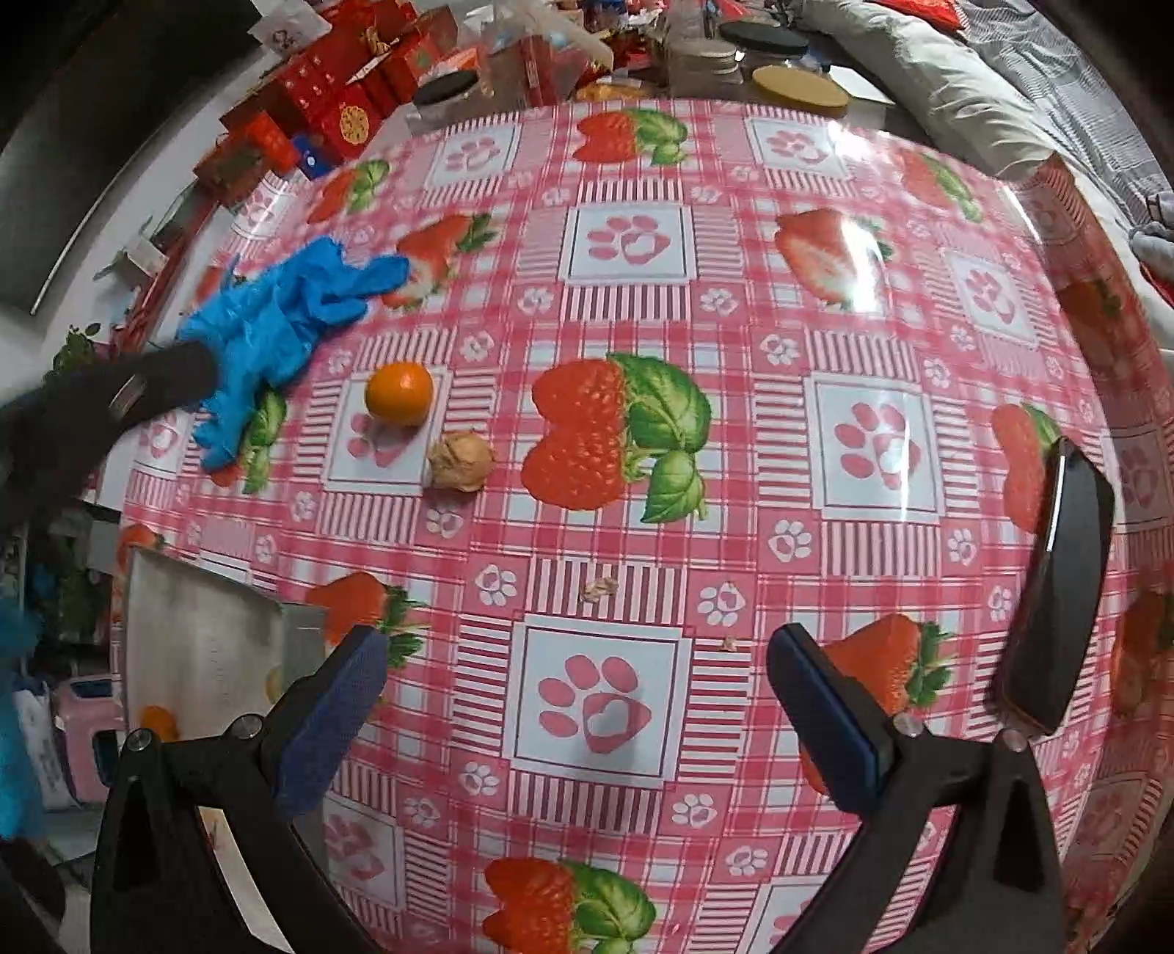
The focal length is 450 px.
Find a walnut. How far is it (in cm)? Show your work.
Location: (462, 459)
Opposite edges: (429, 461), (494, 461)
Apparent size = 494 - 429 = 65 px
Real size ≈ 2.9 cm
Distance from the camera = focal length * real size / apparent size = 450 * 2.9 / 65 = 20.1 cm
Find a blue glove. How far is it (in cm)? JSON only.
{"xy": [263, 329], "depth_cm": 22.9}
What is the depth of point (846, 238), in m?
0.204
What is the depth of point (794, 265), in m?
0.206
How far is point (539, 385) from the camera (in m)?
0.215
